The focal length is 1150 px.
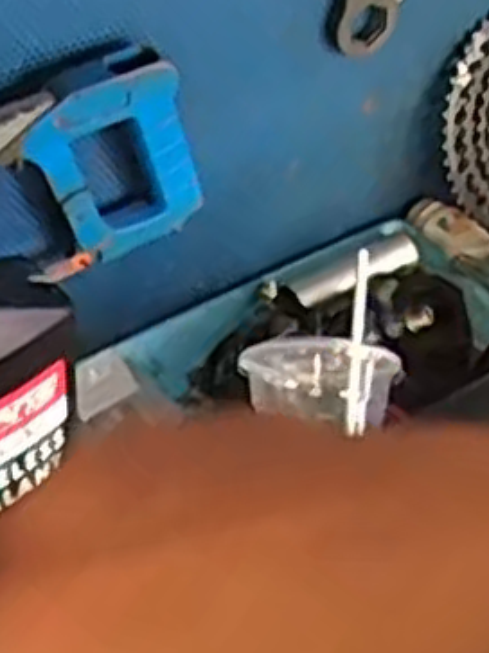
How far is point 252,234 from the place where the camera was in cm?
84.9

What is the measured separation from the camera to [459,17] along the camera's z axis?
78.5 centimetres

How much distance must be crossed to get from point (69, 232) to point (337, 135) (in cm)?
23.9

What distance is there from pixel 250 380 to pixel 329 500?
44.4cm

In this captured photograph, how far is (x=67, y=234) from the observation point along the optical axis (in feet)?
2.18

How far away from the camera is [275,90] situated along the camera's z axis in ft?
2.47

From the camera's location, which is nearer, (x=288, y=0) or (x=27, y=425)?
(x=27, y=425)

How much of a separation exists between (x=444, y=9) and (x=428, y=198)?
17.7 centimetres

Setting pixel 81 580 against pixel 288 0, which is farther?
pixel 288 0

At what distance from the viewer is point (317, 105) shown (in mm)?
780

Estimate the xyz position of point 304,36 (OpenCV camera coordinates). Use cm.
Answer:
(3.9, -18.6, 72.4)

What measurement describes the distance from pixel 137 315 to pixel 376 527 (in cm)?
56.6

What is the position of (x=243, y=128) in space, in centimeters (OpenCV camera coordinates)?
(-0.1, -13.3, 76.6)

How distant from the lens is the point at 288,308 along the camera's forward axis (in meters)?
0.79

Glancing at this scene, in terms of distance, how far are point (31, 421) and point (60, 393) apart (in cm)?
2.1

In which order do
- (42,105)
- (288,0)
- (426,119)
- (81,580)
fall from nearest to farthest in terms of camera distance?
(81,580), (42,105), (288,0), (426,119)

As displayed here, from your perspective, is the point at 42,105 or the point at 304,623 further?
the point at 42,105

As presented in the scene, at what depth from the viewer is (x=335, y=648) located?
229 mm

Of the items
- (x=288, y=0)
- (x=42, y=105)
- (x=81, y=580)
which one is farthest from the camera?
(x=288, y=0)

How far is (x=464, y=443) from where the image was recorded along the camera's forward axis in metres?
0.27

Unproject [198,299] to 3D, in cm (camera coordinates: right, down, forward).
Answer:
(-3.2, -2.0, 80.7)

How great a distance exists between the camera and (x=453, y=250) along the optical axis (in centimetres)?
85.2

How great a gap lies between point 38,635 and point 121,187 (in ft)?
1.60
